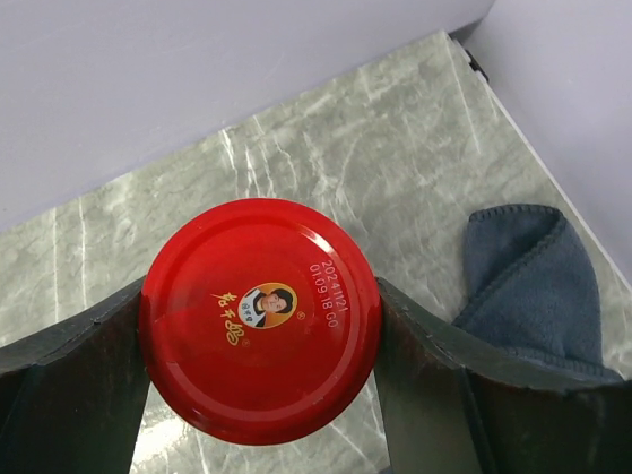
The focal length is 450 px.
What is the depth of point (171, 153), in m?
0.28
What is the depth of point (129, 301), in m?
0.12
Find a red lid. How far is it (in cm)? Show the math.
Location: (261, 307)
Edges: (260, 199), (260, 444)
Size in pixels = 444 - 199 = 245 px
True size ≈ 6.4 cm
Depth = focal length × true size / size in pixels = 450 × 6.4 / 245 = 11.8 cm
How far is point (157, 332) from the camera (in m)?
0.12
